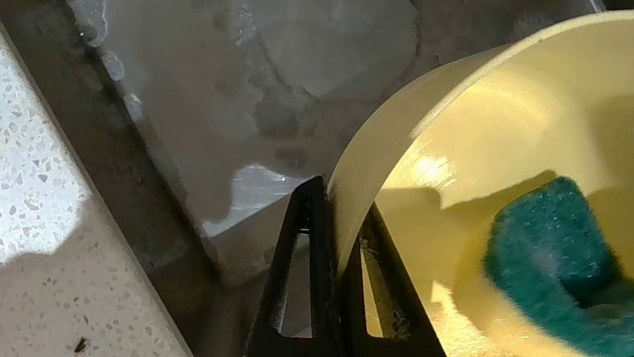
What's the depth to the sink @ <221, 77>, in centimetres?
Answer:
Around 46.9 centimetres
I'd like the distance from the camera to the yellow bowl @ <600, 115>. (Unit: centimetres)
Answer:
Around 15.2 centimetres
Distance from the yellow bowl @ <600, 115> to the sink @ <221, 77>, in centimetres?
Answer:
Around 37.3 centimetres
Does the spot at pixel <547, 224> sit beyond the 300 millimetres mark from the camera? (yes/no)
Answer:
No
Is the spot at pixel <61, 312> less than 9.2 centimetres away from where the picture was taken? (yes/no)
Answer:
No
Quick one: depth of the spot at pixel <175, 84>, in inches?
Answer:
Around 18.1 inches
